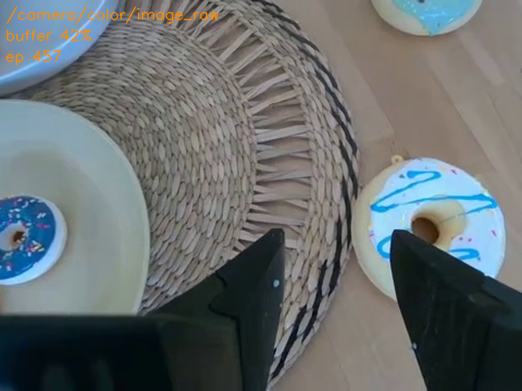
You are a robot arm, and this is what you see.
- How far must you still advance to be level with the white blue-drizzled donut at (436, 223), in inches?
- Roughly 3.3 inches ahead of the tips.
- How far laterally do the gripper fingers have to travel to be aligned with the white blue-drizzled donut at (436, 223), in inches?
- Something like 2.4 inches right.
